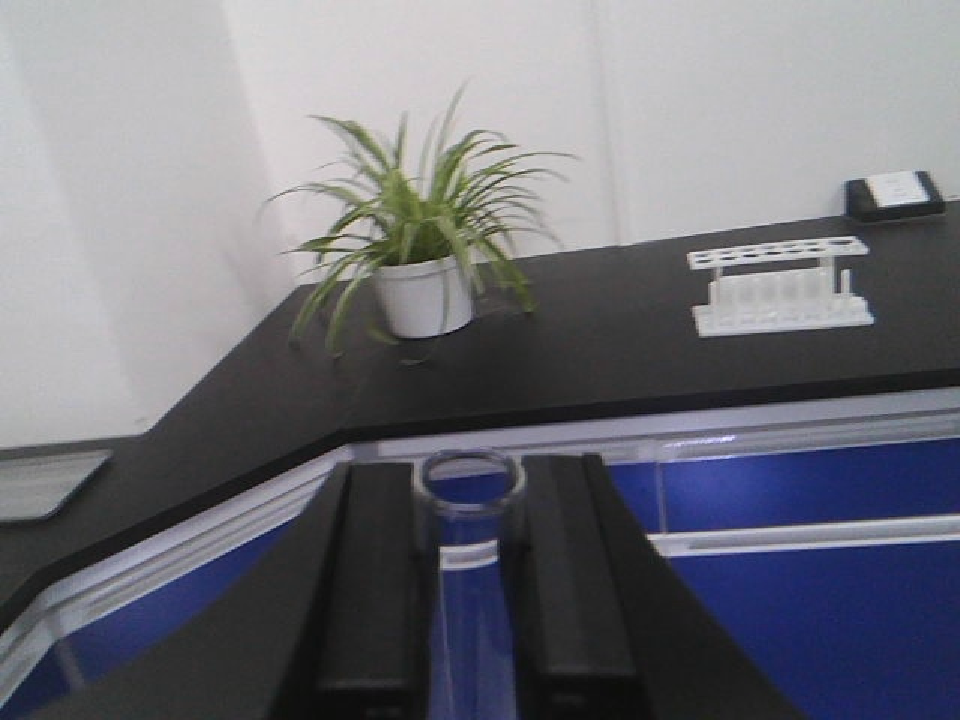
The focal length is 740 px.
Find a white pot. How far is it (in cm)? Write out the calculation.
Position in the image: (425, 296)
Opposite edges: (383, 304), (469, 292)
Apparent size = √((469 − 383)² + (304 − 292)²) = 87 px
Real size ≈ 14.0 cm
Depth = focal length × real size / apparent size = 740 × 14.0 / 87 = 119.1 cm
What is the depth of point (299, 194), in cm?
157.3
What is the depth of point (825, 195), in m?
1.47
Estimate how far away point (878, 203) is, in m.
1.39
